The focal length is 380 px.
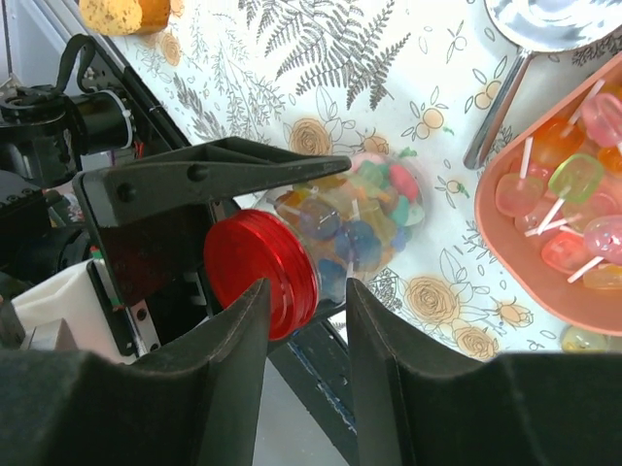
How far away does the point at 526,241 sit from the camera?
0.675 feet

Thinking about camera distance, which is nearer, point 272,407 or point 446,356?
point 446,356

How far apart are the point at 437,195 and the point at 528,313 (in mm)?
92

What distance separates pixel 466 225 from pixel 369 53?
0.123 meters

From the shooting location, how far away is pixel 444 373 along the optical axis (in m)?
0.041

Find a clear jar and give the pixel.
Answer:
(374, 208)

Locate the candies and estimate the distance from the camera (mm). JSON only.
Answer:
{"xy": [345, 228], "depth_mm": 189}

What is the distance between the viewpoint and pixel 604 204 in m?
0.178

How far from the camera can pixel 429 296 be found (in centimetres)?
27.7

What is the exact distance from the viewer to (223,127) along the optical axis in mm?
347

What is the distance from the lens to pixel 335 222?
0.611 ft

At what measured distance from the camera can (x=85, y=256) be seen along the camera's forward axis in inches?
8.26

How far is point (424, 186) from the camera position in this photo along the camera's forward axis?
24.7 cm

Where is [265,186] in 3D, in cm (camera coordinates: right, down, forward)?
(-2.1, -2.4, 18.0)

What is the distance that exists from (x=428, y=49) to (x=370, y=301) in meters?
0.167

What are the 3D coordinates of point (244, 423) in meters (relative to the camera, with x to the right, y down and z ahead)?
(-0.016, 0.045, 0.092)

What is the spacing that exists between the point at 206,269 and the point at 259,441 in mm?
471

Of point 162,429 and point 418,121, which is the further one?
point 418,121

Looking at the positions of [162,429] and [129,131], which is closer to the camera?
[162,429]
